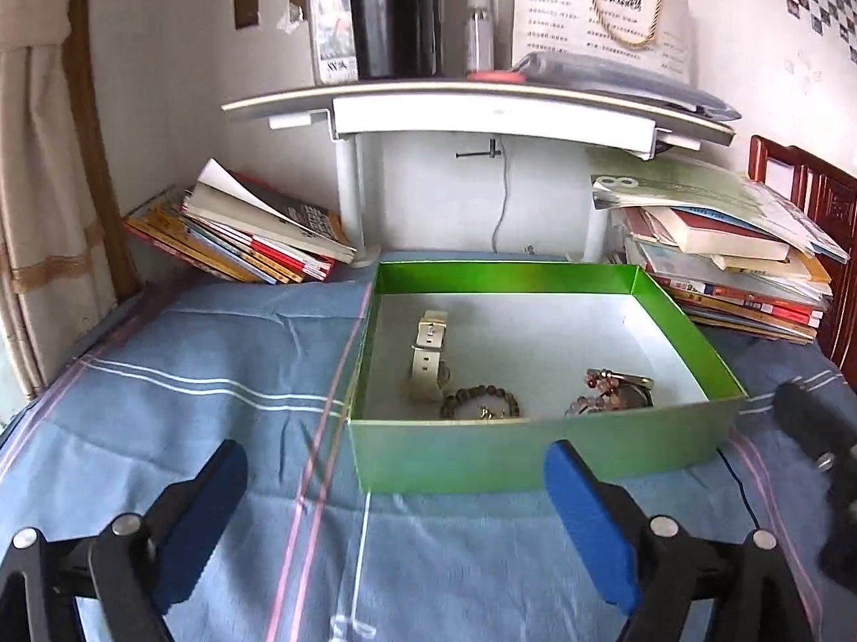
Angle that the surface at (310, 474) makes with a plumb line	90°
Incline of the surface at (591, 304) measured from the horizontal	79°
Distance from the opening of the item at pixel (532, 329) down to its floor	7.0 centimeters
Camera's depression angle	33°
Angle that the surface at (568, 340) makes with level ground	2°
